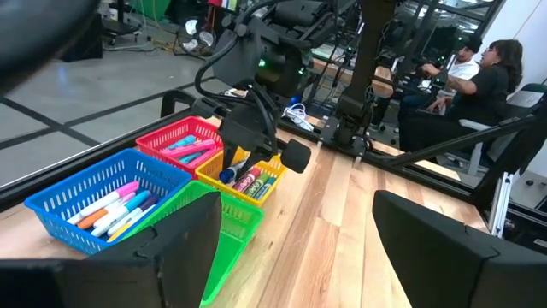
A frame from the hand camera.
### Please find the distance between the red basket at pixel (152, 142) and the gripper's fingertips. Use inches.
17.0

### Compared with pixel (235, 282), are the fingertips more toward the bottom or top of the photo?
top

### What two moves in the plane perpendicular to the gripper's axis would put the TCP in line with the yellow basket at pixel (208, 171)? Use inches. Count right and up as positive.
[-4.8, -4.8]

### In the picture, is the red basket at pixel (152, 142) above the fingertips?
yes

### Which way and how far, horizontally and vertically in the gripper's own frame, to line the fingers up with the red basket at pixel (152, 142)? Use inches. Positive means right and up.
[-8.8, -3.3]

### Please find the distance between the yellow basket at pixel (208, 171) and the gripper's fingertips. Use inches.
14.3

